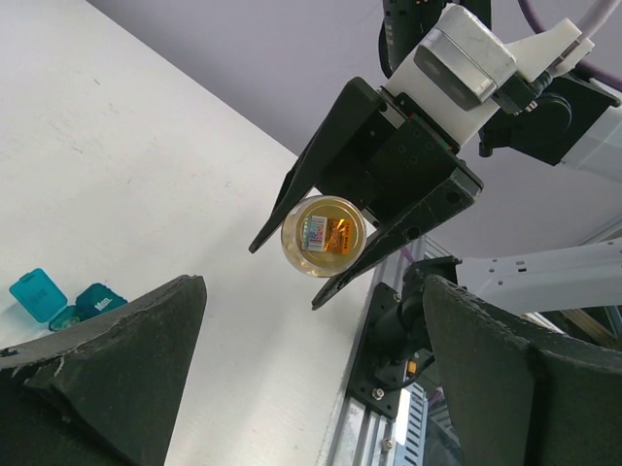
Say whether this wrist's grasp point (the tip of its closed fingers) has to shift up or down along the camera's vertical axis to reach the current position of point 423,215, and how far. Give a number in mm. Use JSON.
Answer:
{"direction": "up", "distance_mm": 31}

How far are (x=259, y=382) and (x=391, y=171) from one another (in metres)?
0.263

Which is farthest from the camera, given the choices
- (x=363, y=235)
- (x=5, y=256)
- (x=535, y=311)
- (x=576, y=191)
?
(x=576, y=191)

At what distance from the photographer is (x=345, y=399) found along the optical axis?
435 mm

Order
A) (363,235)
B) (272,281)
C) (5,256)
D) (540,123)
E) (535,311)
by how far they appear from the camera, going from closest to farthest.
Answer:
(363,235)
(540,123)
(5,256)
(535,311)
(272,281)

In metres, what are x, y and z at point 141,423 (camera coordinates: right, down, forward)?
(-0.044, 0.048, 0.098)

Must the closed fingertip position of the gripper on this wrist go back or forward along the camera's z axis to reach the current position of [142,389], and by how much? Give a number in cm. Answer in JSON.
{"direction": "back", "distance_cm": 5.1}

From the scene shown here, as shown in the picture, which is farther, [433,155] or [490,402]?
[433,155]

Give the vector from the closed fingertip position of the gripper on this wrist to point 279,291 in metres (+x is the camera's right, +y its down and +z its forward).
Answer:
(-0.040, 0.051, 0.330)

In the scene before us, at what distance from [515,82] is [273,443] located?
1.154ft

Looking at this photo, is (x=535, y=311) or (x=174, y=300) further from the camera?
(x=535, y=311)

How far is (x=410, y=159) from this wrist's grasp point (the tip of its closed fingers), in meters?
0.123

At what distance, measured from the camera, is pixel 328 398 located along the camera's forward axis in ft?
1.381

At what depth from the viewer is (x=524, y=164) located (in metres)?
0.632

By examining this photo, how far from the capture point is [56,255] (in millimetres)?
364

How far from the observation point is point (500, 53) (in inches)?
6.63

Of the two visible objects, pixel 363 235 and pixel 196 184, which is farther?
pixel 196 184

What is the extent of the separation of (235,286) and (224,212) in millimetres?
117

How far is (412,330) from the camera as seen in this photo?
0.434m

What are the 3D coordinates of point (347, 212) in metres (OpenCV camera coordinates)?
(0.019, -0.013, 0.201)

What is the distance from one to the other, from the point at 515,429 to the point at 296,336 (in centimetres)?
38.5

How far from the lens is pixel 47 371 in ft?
0.208

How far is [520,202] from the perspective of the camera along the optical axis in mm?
670

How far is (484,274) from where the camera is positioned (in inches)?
16.14

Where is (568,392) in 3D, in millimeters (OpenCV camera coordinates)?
(42, 26, 62)

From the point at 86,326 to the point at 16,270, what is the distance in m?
0.323

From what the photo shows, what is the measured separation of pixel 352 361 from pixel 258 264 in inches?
6.65
